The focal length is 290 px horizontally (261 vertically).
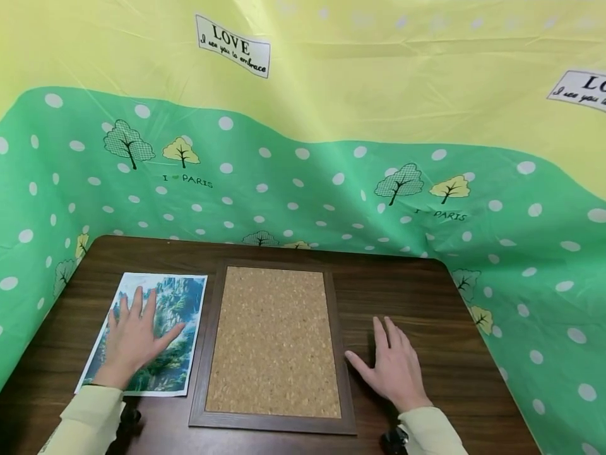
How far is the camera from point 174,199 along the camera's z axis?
2.225 feet

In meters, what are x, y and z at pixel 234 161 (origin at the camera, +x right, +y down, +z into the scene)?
(-0.142, -0.151, 0.593)

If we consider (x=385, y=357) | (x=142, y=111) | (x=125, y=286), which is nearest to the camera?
(x=142, y=111)

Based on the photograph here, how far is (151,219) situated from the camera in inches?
29.05

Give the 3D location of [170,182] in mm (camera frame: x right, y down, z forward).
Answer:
(-299, -113, 632)

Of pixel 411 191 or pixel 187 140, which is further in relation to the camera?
pixel 411 191

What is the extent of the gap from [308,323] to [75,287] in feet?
1.840

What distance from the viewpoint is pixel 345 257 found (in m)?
0.862

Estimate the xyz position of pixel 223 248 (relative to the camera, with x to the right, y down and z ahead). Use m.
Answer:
(-0.223, 0.065, 0.802)

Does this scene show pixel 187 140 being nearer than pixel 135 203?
Yes

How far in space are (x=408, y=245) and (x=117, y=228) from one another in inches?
31.35

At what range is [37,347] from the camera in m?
0.533

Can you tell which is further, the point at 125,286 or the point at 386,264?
the point at 386,264

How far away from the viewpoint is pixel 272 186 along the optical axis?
65.0 centimetres

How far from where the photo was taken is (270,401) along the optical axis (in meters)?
0.548

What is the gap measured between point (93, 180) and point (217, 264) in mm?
367

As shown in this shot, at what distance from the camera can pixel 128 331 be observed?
1.589 feet

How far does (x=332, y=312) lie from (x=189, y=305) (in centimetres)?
33.9

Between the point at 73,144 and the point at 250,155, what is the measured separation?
1.169 ft

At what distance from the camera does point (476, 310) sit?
77.4cm

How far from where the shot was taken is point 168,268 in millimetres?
729

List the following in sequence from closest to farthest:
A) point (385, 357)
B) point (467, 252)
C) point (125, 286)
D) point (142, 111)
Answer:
point (142, 111) → point (385, 357) → point (125, 286) → point (467, 252)

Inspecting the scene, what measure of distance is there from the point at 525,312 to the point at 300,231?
1.609 feet
